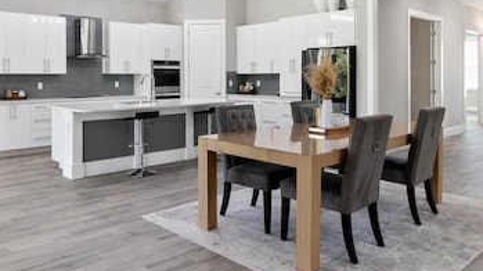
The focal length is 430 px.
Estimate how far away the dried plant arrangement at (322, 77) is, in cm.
331.6
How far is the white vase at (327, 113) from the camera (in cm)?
340.6
